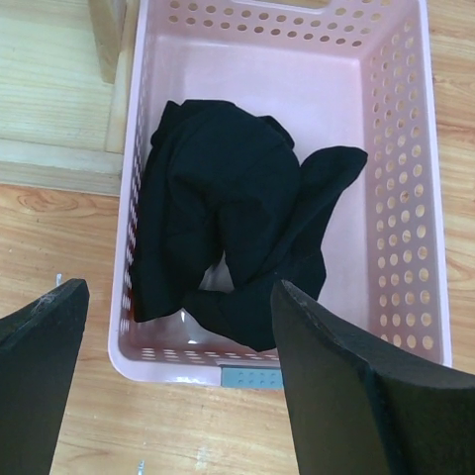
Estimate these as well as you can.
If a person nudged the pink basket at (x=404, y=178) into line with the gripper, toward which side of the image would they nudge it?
Left

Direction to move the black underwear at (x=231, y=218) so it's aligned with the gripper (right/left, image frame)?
Left

